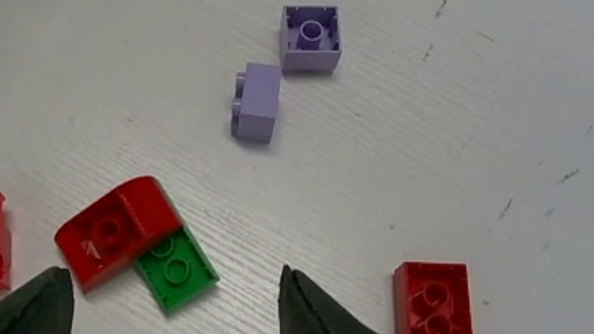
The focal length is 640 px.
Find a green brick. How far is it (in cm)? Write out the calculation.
Pixel: (177, 272)
Endpoints: (151, 288), (202, 253)
Size in the image = √((202 − 151)² + (288 − 253)²) = 62 px
Actual size ≈ 3.2 cm
Distance from the camera = focal length × actual size ÷ size in the image = 640 × 3.2 ÷ 62 = 33.0 cm
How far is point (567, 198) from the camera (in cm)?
35.7
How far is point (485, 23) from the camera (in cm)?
39.3
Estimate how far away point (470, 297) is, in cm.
34.0
